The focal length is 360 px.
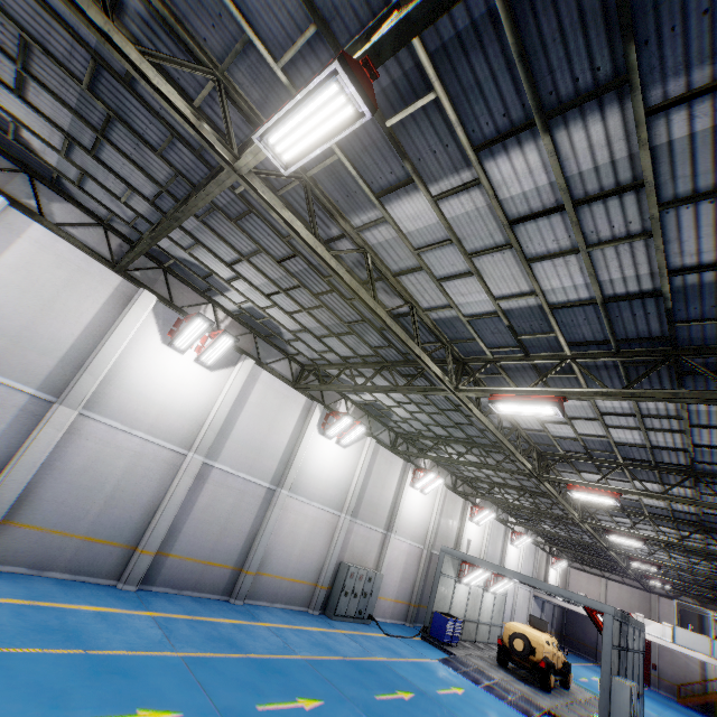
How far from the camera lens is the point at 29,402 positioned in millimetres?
9383

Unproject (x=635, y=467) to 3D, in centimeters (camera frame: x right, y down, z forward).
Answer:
(998, 393, 1290)

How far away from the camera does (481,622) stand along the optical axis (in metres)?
22.6

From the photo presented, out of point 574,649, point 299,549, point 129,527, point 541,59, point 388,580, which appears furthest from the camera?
point 574,649

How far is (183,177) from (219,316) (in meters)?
6.06

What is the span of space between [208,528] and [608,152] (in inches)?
570

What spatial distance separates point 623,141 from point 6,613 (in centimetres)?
1344

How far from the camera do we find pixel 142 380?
11.3 m

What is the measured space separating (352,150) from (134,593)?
43.0 ft

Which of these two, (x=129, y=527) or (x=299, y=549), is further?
(x=299, y=549)

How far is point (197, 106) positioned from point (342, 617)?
18.8m

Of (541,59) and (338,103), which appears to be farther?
(541,59)

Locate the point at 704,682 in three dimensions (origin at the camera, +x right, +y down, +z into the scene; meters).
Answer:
(31.39, 29.46, 32.56)

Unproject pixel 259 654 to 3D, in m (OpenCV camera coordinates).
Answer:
(-2.70, 8.07, 9.76)

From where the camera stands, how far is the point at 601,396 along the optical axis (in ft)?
25.2

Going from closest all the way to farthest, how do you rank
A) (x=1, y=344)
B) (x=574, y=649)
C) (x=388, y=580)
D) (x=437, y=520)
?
1. (x=1, y=344)
2. (x=388, y=580)
3. (x=437, y=520)
4. (x=574, y=649)

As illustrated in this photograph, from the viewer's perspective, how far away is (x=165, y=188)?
8.34 meters

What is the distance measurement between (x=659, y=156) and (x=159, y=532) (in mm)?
14498

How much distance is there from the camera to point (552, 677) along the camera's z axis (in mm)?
16984

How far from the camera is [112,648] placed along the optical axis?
7508mm

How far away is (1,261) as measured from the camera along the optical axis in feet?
29.9

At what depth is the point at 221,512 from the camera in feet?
42.4

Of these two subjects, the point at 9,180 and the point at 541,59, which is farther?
the point at 9,180
